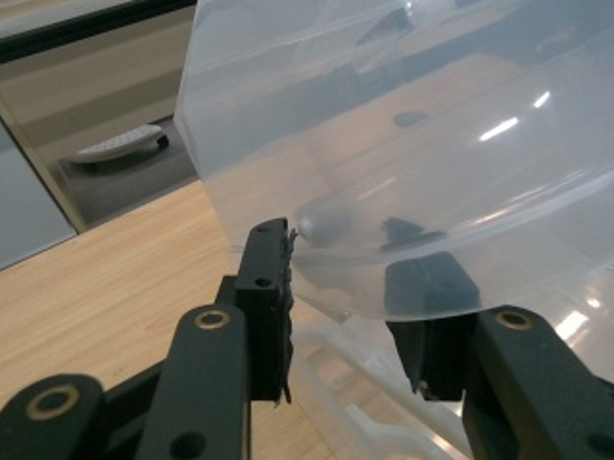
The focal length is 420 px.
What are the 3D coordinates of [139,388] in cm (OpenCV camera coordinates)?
(-2.8, 2.6, 6.7)

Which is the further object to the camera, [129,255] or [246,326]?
[129,255]

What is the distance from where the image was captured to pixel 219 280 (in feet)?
1.204

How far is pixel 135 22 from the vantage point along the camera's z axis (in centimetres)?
93.0

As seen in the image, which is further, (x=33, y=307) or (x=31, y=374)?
(x=33, y=307)

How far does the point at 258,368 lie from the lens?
0.263 ft

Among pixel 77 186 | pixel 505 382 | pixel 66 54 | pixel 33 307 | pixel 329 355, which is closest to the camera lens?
pixel 505 382

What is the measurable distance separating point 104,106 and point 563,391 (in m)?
1.453

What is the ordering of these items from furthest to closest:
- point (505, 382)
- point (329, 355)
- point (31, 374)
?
point (31, 374), point (329, 355), point (505, 382)

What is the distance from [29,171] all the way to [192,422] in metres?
1.437

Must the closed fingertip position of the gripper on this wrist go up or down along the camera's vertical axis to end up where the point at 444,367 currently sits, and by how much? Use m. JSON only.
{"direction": "down", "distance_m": 0.019}

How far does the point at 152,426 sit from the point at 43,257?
461 millimetres

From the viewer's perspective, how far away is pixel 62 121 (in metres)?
1.231

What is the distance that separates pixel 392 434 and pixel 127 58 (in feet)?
4.412

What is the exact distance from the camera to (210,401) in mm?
54

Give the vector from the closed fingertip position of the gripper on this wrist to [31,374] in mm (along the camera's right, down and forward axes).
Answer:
(-222, 107, 205)

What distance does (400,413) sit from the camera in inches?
10.11

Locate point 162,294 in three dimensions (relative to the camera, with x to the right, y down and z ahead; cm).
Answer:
(-12.8, 5.7, 36.5)

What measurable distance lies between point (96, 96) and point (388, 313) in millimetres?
1410

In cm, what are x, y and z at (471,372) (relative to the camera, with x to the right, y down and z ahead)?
(3.0, 2.6, 7.6)

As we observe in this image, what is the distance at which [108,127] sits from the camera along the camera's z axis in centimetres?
131.3

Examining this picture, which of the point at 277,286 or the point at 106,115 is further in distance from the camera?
the point at 106,115

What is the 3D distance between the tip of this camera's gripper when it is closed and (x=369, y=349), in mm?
192

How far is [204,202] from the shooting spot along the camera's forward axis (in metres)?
0.464

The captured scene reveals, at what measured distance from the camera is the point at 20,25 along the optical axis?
1.052 meters

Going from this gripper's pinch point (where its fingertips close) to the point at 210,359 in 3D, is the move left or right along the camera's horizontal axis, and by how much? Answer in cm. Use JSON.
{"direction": "left", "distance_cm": 2.1}

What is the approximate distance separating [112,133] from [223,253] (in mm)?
1135
